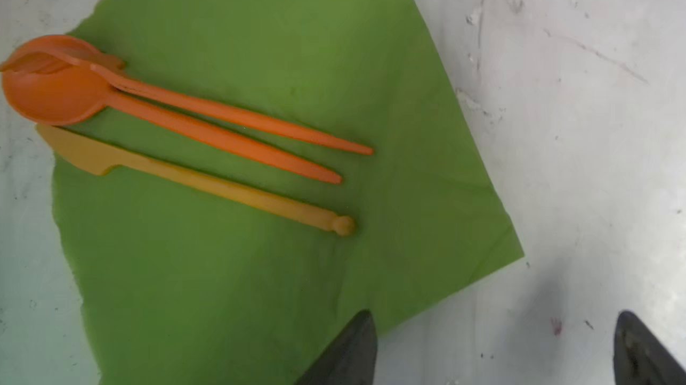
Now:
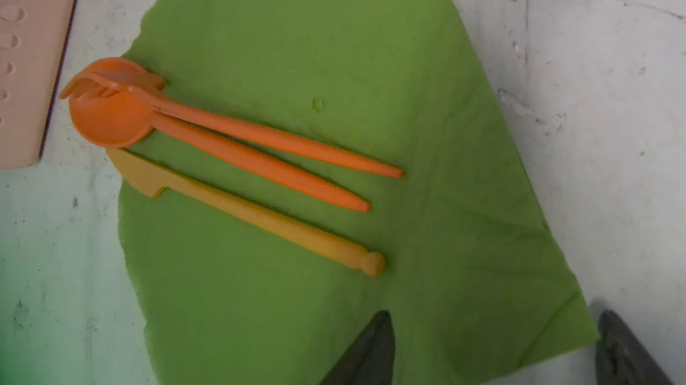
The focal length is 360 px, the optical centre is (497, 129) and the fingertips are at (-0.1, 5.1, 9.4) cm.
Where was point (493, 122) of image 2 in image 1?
[453, 111]
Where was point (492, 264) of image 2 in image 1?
[448, 216]
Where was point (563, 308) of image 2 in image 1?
[501, 238]
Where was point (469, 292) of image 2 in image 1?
[433, 237]
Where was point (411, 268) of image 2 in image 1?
[379, 226]
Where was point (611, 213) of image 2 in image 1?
[534, 180]
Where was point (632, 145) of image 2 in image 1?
[550, 132]
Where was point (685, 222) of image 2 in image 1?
[583, 184]
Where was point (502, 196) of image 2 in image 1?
[458, 166]
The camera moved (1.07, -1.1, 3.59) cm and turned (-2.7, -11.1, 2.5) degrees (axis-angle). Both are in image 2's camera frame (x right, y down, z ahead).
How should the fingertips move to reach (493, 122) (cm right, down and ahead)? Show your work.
Same point in image 1: (453, 111)
Lens distortion: small
Without the rotation = (453, 111) rotated by (2.7, 11.1, -2.5) degrees = (522, 94)
Parallax in x = 522 - 493 = 29 px
Pixels from centre = 522 - 497 = 25 px
Depth = (focal length * move right - pixels from centre * move ahead) / parallax = (360 * 1.07 - 25 * 3.59) / 29 = (385.2 - 89.75) / 29 = 295.45 / 29 = 10.2 cm
Right of the camera = (x - centre x) * depth / focal length = (493 - 497) * 10.2 / 360 = -0.1 cm
Down from the camera = (y - centre y) * depth / focal length = (122 - 129) * 10.2 / 360 = -0.2 cm
Offset = (right, down, depth) - fingertips = (-0.1, -0.2, 10.2) - (-0.1, 5.1, 9.4) = (0.0, -5.3, 0.8) cm
Between the fingers? no
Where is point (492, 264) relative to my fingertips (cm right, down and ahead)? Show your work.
Same point in image 1: (448, 216)
Lens distortion: small
Without the rotation = (448, 216) rotated by (2.7, 11.1, -2.5) degrees = (522, 198)
Parallax in y = 198 - 264 = -66 px
Pixels from centre = 198 - 129 = 69 px
Depth = (focal length * move down - pixels from centre * move ahead) / parallax = (360 * (-1.1) - 69 * 3.59) / (-66) = (-396 - 247.71) / (-66) = -643.71 / (-66) = 9.8 cm
Right of the camera ~ -0.1 cm
Down from the camera ~ 3.4 cm
Offset = (right, down, depth) - fingertips = (-0.1, 3.4, 9.8) - (-0.1, 5.1, 9.4) = (0.0, -1.7, 0.4) cm
Between the fingers? maybe
